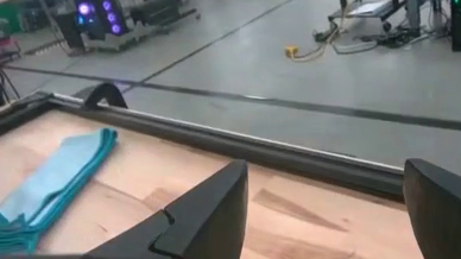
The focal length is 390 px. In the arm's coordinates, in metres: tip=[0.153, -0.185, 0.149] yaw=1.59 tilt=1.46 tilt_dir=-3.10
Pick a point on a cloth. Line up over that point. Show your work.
Cloth: at (6, 233)
Spot straight below the gripper: below the picture
Offset right in the picture ≈ -0.326 m
Offset up in the picture ≈ 0.193 m
Picture right, in the arm's axes = (cos(yaw), sin(yaw)) = (cos(1.59), sin(1.59)) = (-0.019, 1.000)
Picture up, in the arm's axes = (-sin(yaw), cos(yaw)) = (-1.000, -0.019)
Move = offset right · picture right + offset up · picture up = -0.326 · (-0.019, 1.000) + 0.193 · (-1.000, -0.019) = (-0.187, -0.330) m
New position = tip + move = (0.153, -0.185) + (-0.187, -0.330) = (-0.034, -0.515) m
Length of the move = √((-0.187)² + (-0.330)²) = 0.379 m
Lined up to begin with (within 0.02 m)? 0.379 ≥ 0.02, so no
